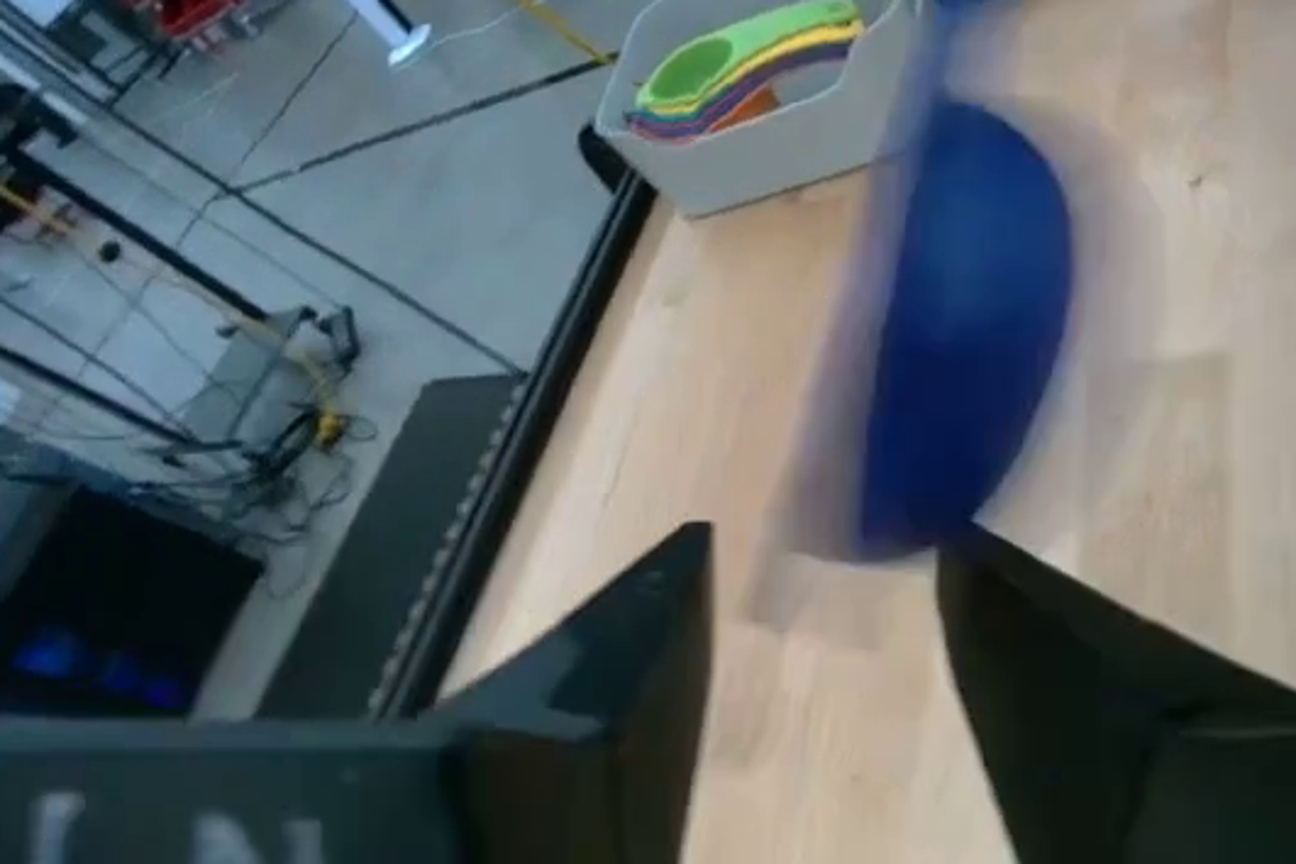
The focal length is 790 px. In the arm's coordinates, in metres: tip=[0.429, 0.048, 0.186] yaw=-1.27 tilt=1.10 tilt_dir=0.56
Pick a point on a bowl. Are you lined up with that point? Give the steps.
Bowl: at (970, 306)
Where the gripper would land, going straight down: (1073, 846)
Offset right in the image ≈ 0.029 m, ignoring height (the point only appears left of the landing spot because of the viewpoint)
Offset up in the image ≈ 0.013 m
Image right, in the arm's axes = (cos(yaw), sin(yaw)) = (cos(-1.27), sin(-1.27)) = (0.296, -0.955)
Image up, in the arm's axes = (-sin(yaw), cos(yaw)) = (0.955, 0.296)
Move = offset right × image right + offset up × image up = 0.029 × (0.296, -0.955) + 0.013 × (0.955, 0.296) = (0.021, -0.024) m
New position = tip + move = (0.429, 0.048) + (0.021, -0.024) = (0.450, 0.024) m
Distance to move = √(0.021² + (-0.024)²) = 0.032 m
Lined up (within 0.02 m)? 0.032 ≥ 0.02, so no
